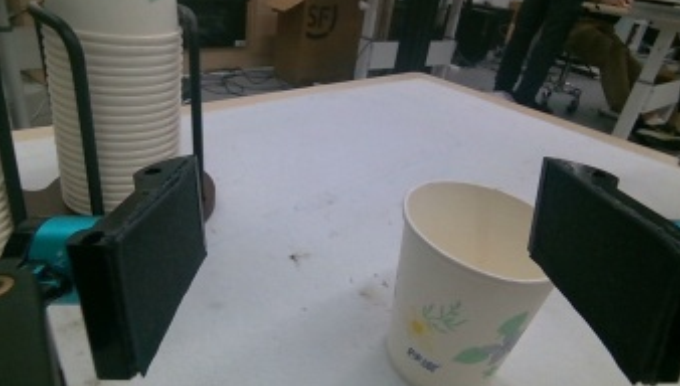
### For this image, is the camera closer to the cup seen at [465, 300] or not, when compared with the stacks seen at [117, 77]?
Yes.

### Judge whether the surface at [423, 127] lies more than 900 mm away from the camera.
No.

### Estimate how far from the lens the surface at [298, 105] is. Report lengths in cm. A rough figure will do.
Approximately 52 cm.

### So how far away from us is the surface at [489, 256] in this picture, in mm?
223 mm from the camera.

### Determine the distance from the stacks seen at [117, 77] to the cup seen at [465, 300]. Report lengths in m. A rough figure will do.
I'd say 0.20 m.

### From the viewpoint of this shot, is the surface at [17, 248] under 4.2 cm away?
No.

